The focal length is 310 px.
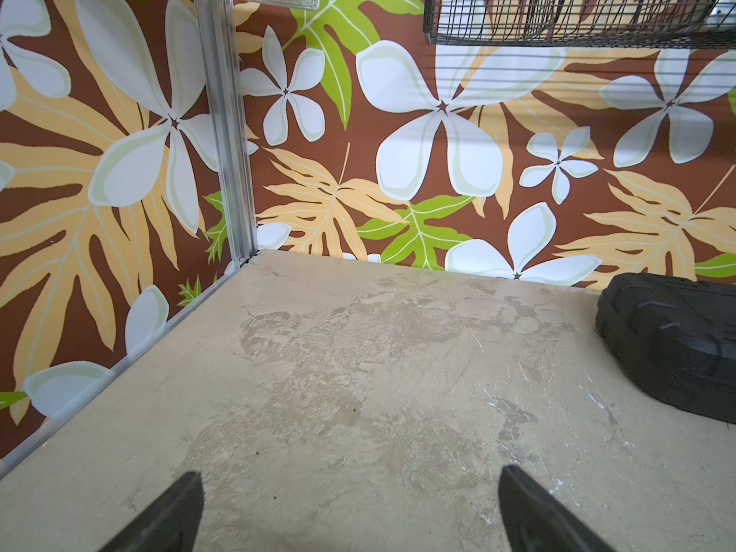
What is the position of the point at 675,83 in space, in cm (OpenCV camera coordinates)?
(37.4, -22.0, 39.1)

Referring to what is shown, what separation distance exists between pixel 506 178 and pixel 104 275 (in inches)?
20.53

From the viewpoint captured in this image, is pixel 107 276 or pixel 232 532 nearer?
pixel 232 532

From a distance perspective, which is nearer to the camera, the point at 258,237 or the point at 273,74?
the point at 273,74

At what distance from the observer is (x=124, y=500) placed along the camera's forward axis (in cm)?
19.1

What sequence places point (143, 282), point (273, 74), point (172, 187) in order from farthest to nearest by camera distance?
point (273, 74) → point (172, 187) → point (143, 282)

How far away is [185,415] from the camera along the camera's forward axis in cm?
24.6

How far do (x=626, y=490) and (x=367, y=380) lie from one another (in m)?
0.196

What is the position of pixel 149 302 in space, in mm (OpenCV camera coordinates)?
(-277, 31, 379)

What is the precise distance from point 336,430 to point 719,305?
363mm

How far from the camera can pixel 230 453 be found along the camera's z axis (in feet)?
0.728

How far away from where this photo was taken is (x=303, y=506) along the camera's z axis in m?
0.196

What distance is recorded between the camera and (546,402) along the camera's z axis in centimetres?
28.2

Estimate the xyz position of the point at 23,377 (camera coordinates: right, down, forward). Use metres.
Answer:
(-0.295, 0.082, 0.253)

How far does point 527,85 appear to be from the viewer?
0.412 meters

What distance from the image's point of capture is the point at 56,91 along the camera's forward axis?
252mm

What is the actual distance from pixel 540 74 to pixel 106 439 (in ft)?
1.900

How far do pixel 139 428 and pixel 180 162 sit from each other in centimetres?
31.2

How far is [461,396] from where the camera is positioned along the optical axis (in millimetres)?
281

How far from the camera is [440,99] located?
17.02 inches

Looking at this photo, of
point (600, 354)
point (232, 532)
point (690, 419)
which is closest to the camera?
point (232, 532)

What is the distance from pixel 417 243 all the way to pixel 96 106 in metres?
0.432

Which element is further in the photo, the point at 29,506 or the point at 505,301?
the point at 505,301
